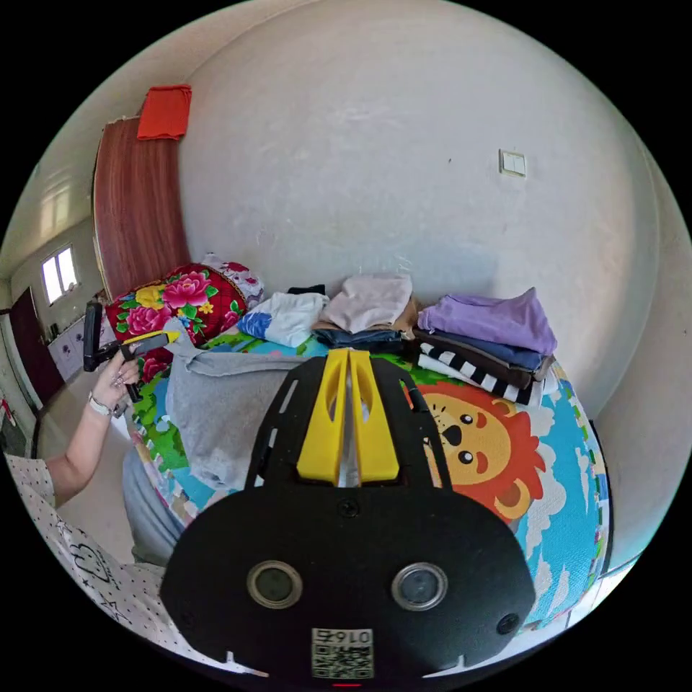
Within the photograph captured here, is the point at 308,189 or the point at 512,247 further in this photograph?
the point at 308,189

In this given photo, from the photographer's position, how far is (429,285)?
86.4 centimetres

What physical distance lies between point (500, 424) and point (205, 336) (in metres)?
1.18

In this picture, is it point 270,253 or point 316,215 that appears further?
point 270,253

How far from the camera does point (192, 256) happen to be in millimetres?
1313

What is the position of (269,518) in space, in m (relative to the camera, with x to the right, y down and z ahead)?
(-0.021, 0.044, 0.041)

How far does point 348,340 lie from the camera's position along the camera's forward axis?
67.3cm

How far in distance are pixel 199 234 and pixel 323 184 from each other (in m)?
1.12

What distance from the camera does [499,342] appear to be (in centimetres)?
47.7

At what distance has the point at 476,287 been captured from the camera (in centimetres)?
78.2

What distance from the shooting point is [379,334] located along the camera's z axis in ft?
2.08

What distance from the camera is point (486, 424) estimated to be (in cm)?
39.7

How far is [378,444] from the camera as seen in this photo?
6.7cm

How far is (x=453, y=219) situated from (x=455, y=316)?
46.9 centimetres

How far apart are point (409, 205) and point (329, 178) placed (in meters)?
0.39

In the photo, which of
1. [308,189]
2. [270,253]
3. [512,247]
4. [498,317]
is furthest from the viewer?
[270,253]

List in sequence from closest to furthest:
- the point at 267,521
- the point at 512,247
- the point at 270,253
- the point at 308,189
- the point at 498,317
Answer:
1. the point at 267,521
2. the point at 498,317
3. the point at 512,247
4. the point at 308,189
5. the point at 270,253

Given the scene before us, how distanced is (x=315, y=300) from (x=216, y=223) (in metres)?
1.02

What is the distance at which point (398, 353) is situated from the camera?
0.68 metres

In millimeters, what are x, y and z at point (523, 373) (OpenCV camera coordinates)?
(456, 55, 409)

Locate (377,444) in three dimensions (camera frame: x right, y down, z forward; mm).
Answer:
(10, 32, 67)

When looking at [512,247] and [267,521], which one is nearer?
[267,521]

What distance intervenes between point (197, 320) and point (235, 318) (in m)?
0.21
